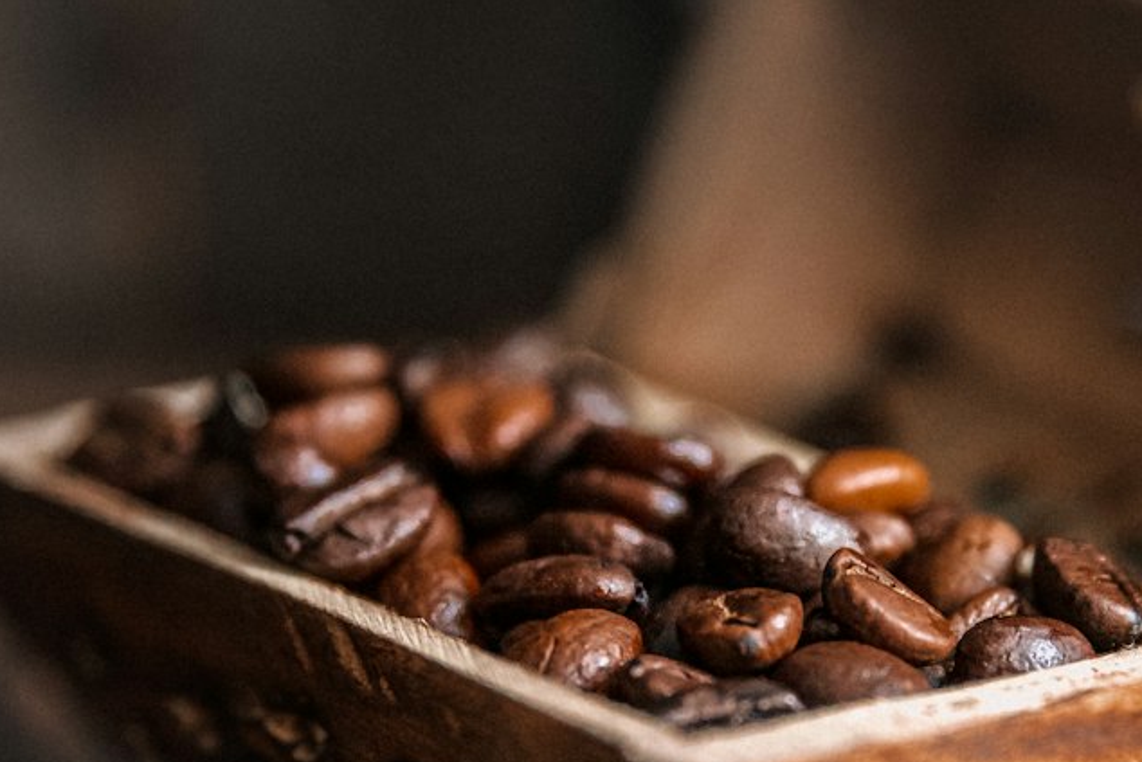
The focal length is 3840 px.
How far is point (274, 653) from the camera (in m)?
0.267
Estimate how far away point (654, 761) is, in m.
0.233
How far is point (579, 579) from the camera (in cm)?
25.9
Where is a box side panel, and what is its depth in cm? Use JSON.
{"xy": [357, 755], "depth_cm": 26.2}
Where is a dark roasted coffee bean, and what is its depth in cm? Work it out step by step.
Position in the image: (557, 591)
Opposite edges: (480, 597), (638, 582)
Apparent span = sqrt((638 - 480)^2 + (597 - 582)^2) = 159 px
Physical span ≈ 1.1 cm
Distance = focal length * physical span / apparent span = 3840 * 1.1 / 159 = 26.6 cm
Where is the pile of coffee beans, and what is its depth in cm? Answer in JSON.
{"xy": [613, 530], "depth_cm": 26.5}
